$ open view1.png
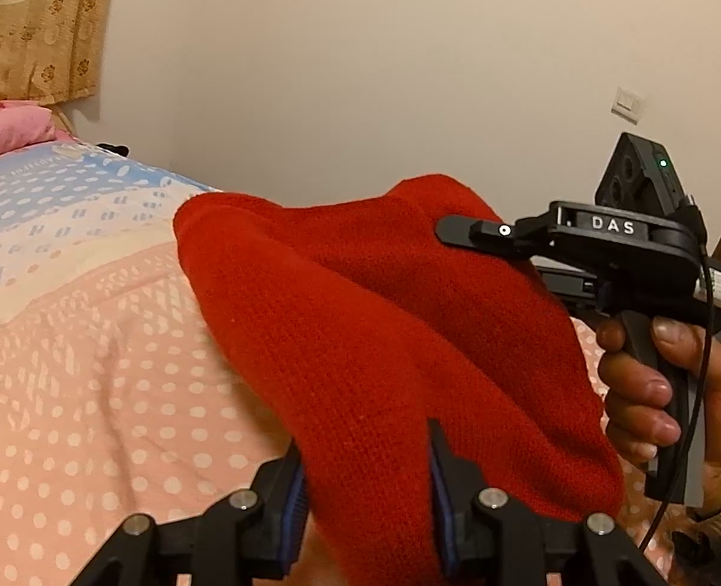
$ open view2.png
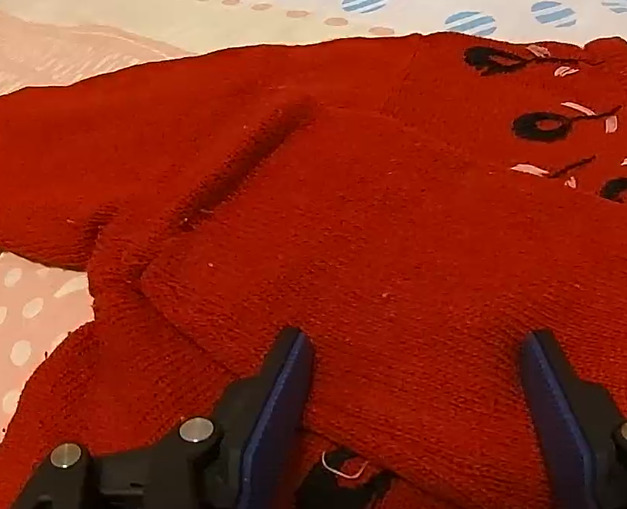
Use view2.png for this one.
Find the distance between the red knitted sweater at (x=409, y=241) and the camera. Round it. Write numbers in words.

fourteen centimetres

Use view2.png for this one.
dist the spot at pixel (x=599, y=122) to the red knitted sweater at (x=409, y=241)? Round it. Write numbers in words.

eleven centimetres

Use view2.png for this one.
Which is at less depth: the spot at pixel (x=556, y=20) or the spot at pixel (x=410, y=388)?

the spot at pixel (x=410, y=388)

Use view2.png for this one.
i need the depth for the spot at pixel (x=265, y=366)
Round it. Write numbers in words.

ten centimetres

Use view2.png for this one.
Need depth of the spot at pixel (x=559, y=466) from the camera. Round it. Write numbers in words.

seven centimetres

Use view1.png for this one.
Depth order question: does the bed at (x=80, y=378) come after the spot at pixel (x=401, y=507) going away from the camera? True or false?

true

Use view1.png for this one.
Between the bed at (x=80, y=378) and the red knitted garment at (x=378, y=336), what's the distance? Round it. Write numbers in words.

twenty-three centimetres

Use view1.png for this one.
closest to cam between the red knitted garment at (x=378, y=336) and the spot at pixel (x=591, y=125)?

the red knitted garment at (x=378, y=336)

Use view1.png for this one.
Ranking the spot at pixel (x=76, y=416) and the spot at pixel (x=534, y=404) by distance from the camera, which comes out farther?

the spot at pixel (x=76, y=416)

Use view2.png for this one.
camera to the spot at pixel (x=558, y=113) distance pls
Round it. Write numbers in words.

seventeen centimetres

